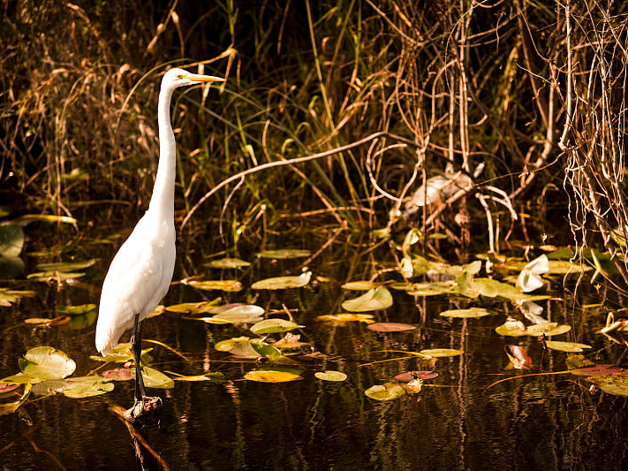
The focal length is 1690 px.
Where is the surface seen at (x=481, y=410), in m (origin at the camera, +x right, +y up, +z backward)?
(0.48, -0.50, -4.78)

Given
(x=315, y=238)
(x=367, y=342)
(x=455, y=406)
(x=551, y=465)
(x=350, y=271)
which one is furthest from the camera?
(x=315, y=238)

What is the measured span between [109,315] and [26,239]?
480cm

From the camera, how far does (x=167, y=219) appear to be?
5047 mm

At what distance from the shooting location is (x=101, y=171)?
11116 millimetres

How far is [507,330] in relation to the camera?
237 inches

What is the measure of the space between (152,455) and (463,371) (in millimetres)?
1403

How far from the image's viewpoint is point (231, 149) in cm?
1177

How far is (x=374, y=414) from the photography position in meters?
4.77

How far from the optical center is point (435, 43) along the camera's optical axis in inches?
340

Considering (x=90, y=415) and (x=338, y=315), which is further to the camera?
(x=338, y=315)

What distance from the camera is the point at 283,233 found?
968cm

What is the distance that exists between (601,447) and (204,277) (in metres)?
3.83

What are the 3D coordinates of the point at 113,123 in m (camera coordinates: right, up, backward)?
(-1.21, 0.67, -10.15)

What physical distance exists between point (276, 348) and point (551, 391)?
3.40 feet

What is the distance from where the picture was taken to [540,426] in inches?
179

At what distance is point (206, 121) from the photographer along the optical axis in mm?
11671

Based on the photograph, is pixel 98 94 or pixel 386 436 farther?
pixel 98 94

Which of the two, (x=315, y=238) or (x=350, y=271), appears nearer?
(x=350, y=271)

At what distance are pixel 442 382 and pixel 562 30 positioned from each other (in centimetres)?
260

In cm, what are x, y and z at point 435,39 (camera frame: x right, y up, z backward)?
(52, 84, -722)

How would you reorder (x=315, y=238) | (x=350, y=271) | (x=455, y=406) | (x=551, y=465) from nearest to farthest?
(x=551, y=465)
(x=455, y=406)
(x=350, y=271)
(x=315, y=238)

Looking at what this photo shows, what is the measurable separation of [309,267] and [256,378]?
9.75 ft
